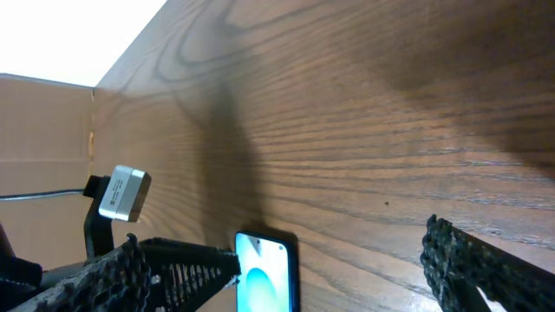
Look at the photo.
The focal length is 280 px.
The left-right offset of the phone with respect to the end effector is 0.7 centimetres left.
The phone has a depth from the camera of 23.3 centimetres.
